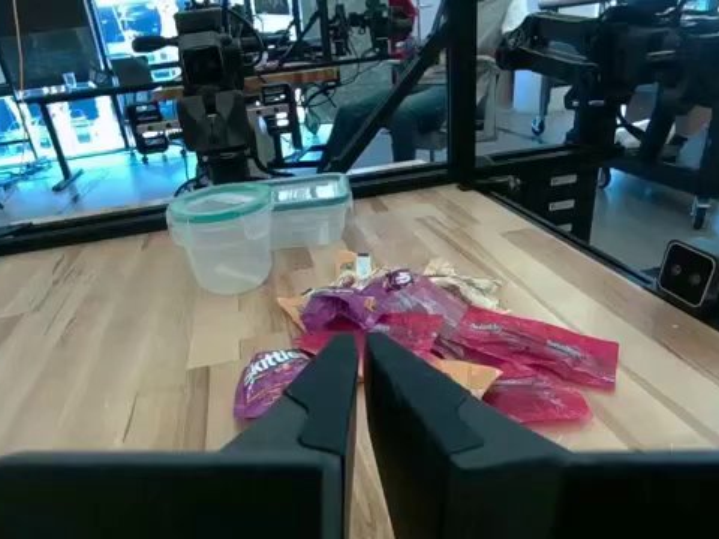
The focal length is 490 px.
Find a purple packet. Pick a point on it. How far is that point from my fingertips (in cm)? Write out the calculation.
Where the fingertips would meet: at (365, 358), depth ≈ 11.0 cm
Purple packet: at (274, 367), depth ≈ 32.7 cm
Ahead = object depth − fingertip depth = 32.7 − 11.0 = 21.7 cm
Right of the fingertips ≈ -4.1 cm
Down from the fingertips ≈ 4.4 cm
Distance = √(ahead² + right² + down²) = √(21.7² + (-4.1)² + 4.4²) = 22.5 cm
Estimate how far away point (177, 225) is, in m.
0.45
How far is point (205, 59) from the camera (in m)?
0.53
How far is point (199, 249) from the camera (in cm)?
45.4
